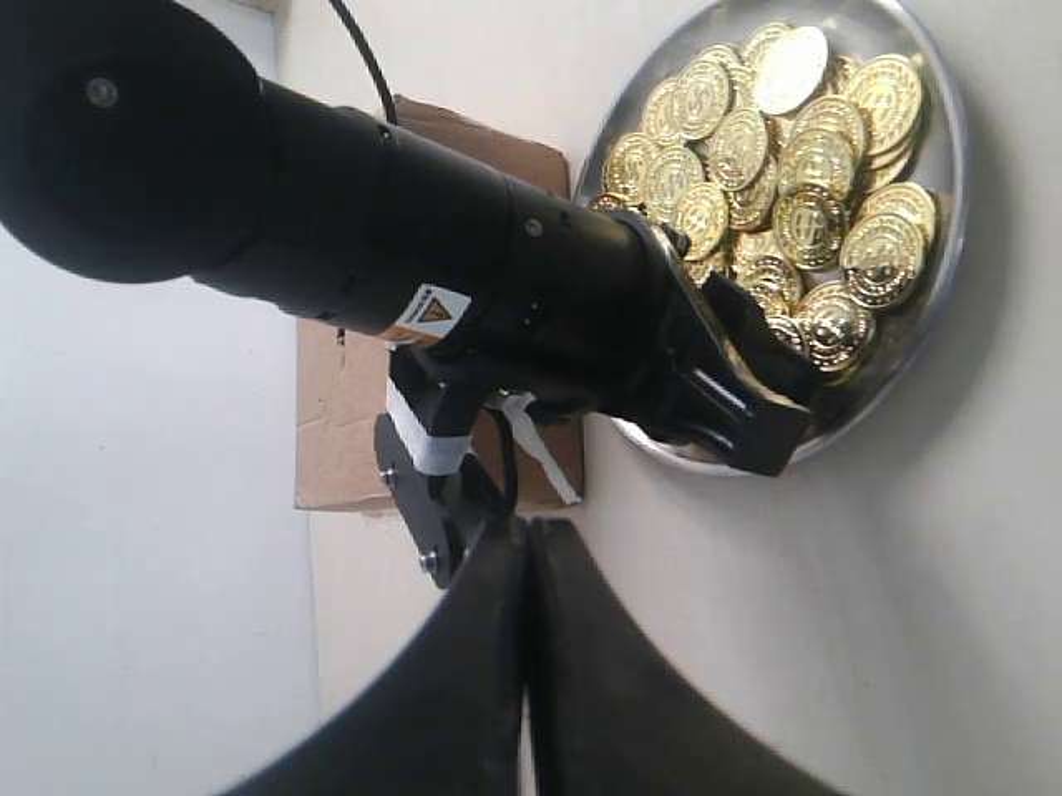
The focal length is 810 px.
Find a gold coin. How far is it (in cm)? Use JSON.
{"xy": [883, 256], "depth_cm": 28.5}
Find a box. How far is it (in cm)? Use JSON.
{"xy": [341, 365], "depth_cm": 42.2}
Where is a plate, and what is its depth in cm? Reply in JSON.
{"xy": [865, 29], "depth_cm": 30.1}
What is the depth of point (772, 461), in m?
0.22
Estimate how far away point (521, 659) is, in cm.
9.3
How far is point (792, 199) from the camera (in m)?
0.32
